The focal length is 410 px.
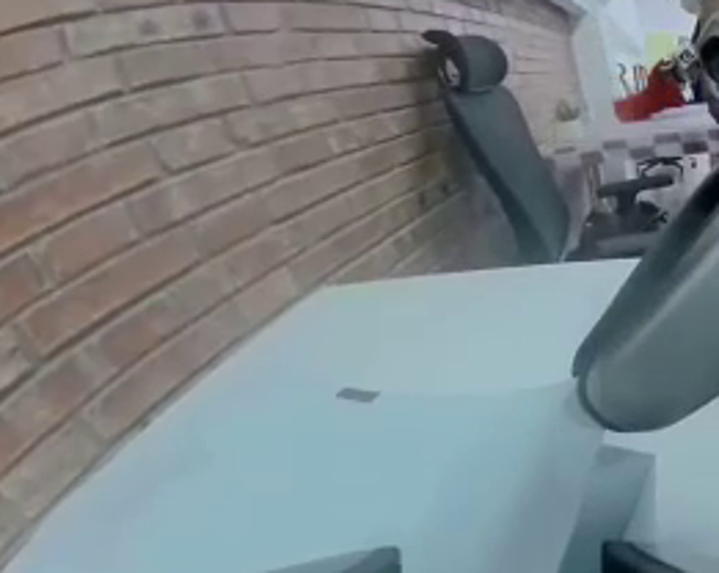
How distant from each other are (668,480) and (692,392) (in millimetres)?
141

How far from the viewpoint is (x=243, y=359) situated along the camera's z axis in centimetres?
57.0

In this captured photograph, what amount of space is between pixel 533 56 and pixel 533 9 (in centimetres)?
29.7

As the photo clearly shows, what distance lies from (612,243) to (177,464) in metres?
0.951

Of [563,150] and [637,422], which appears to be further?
[563,150]

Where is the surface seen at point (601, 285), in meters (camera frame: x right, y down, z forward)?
(0.235, -0.007, 0.361)

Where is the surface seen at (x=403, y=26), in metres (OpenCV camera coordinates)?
(0.071, -0.625, 0.943)

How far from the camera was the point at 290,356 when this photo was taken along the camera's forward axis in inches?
20.25

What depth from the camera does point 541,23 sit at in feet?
5.545

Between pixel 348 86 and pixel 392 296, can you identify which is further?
pixel 348 86

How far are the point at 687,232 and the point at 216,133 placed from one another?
623mm

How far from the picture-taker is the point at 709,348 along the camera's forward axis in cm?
6.4

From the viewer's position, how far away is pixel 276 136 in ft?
2.256

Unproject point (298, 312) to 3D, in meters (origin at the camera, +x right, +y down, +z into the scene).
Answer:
(-0.091, 0.038, 0.645)

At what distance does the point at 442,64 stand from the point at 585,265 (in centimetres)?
78.5

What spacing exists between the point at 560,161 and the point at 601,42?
4.492 ft

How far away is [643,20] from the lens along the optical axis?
2548 millimetres

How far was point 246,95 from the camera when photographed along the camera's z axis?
65.0cm

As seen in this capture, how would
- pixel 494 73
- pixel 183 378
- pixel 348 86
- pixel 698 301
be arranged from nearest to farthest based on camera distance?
pixel 698 301 → pixel 183 378 → pixel 348 86 → pixel 494 73

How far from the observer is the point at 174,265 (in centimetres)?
55.8

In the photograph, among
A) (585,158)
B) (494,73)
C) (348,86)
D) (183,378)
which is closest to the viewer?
(183,378)

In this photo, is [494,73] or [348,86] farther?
[494,73]

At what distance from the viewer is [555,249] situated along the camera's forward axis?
0.954 metres
